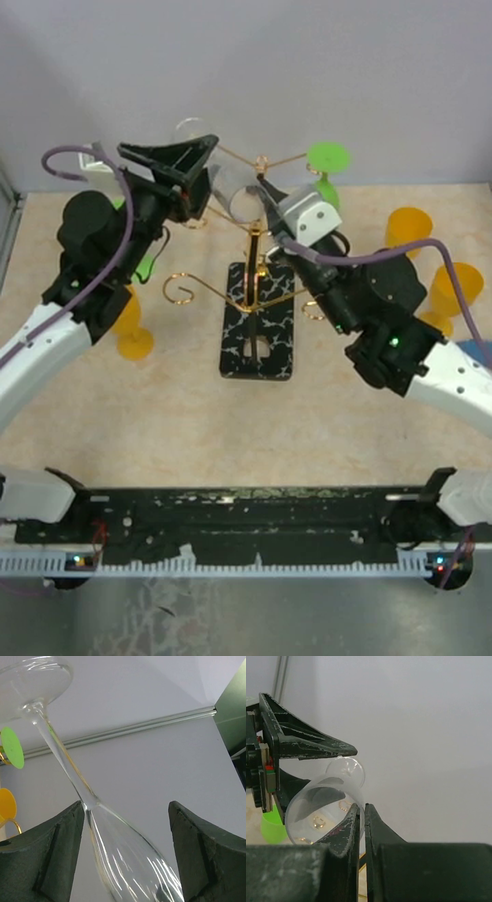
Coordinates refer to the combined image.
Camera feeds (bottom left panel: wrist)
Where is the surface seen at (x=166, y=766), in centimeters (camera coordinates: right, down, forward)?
(18.7, -5.4, 85.4)

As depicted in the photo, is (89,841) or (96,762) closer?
(89,841)

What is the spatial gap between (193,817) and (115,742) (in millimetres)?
801

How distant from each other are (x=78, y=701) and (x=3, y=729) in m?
0.36

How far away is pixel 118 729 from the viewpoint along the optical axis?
0.87 metres

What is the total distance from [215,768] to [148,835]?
404 millimetres

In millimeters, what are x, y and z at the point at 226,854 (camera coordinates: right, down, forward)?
(32, 23, 62)

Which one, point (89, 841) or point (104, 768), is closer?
point (89, 841)

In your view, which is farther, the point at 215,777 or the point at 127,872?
the point at 215,777

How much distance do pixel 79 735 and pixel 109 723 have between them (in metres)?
0.14

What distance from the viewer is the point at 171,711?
2.813 feet

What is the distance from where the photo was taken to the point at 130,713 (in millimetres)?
791

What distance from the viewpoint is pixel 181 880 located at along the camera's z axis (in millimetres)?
114

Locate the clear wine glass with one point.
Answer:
(128, 855)

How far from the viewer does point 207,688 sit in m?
0.76

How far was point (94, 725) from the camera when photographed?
807mm

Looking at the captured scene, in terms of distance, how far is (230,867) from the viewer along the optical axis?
5.9cm

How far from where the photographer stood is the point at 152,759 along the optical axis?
0.86 meters
